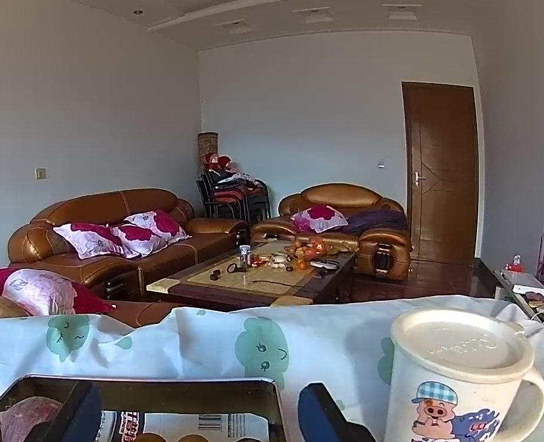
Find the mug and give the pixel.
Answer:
(455, 407)

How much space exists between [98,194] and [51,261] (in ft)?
3.33

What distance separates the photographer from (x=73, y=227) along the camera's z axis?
7.465 feet

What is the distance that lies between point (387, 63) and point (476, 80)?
112.5 cm

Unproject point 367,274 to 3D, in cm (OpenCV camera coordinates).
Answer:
(88.3, 46.0, 324.2)

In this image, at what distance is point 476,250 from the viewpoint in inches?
155.13

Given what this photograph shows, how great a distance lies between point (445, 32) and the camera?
12.230 feet

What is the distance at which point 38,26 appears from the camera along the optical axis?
7.767 ft

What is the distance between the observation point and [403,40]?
12.799 feet

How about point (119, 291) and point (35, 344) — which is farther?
point (119, 291)

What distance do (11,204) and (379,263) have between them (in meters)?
3.10

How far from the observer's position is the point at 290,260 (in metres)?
2.10

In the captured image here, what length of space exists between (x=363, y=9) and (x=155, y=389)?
4.24 m

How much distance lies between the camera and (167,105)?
409.9 centimetres

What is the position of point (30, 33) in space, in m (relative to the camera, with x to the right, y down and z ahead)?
(-1.872, -1.734, 2.304)

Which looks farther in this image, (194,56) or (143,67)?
(194,56)

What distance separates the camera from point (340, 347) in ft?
0.95
